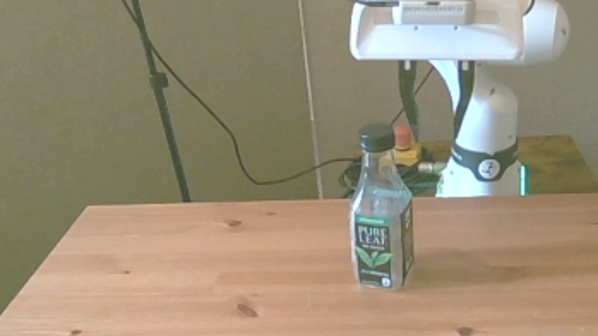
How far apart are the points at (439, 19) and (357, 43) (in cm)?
9.7
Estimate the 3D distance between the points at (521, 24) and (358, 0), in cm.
18.2
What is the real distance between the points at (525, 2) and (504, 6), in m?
0.027
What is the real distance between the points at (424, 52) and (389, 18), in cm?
5.4
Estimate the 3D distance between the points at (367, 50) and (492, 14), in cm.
14.6
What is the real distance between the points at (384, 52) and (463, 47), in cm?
9.0
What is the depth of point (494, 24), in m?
0.742
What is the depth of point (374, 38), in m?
0.765
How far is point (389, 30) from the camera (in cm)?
75.9
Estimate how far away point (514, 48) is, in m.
0.748
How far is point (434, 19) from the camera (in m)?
0.751
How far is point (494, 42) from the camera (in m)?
0.749
